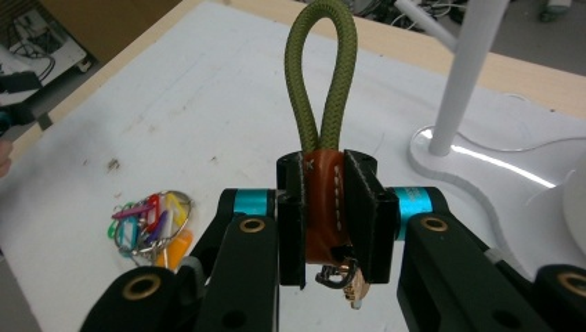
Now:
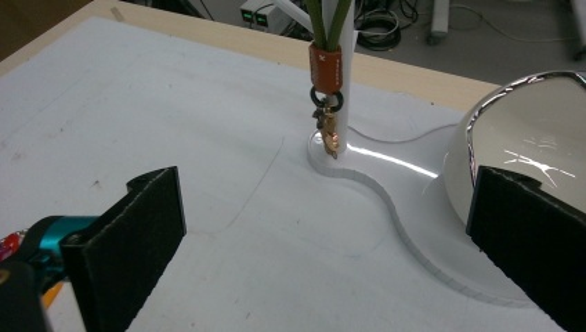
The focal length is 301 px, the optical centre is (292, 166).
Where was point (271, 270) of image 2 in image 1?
hidden
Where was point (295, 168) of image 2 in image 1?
[393, 165]
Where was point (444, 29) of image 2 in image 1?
[565, 3]
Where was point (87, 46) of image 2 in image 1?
[201, 30]
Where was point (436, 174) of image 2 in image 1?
[549, 187]
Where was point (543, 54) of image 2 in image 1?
out of view
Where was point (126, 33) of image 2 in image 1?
[235, 18]
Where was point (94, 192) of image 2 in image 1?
[212, 167]
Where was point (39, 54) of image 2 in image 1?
[163, 37]
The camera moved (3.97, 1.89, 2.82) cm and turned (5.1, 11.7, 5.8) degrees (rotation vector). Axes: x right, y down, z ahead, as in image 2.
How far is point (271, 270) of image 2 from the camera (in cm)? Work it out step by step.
In image 1: hidden, so can't triangulate
Estimated depth ≈ 25.4 cm
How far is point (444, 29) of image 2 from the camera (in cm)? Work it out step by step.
In image 1: (565, 3)
Lens distortion: small
Corrected for the turn = (565, 3) rotated by (-5.1, -11.7, -5.8) degrees = (449, 36)
Shift in y = 36 - 29 = 7 px, too small to triangulate
Estimated depth ≈ 129.2 cm
